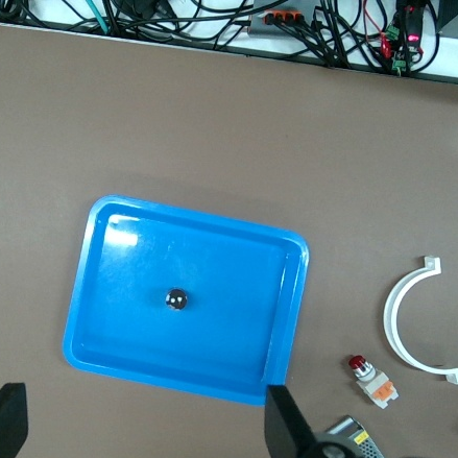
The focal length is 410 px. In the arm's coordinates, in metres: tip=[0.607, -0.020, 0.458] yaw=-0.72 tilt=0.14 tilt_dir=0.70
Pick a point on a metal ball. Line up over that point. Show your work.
Metal ball: at (177, 300)
Spot straight below the gripper: (159, 310)
Offset right in the image: about 0.027 m
Offset up in the image: about 0.017 m
Image right, in the arm's axes = (cos(yaw), sin(yaw)) = (cos(-0.72), sin(-0.72)) = (0.752, -0.659)
Image up, in the arm's axes = (-sin(yaw), cos(yaw)) = (0.659, 0.752)
Move = offset right * image right + offset up * image up = 0.027 * (0.752, -0.659) + 0.017 * (0.659, 0.752) = (0.032, -0.005) m
Target = tip + move = (0.607, -0.020) + (0.032, -0.005) = (0.639, -0.025) m
Distance to move = sqrt(0.032^2 + (-0.005)^2) = 0.032 m
Lined up already (within 0.02 m)? 0.032 >= 0.02, so no
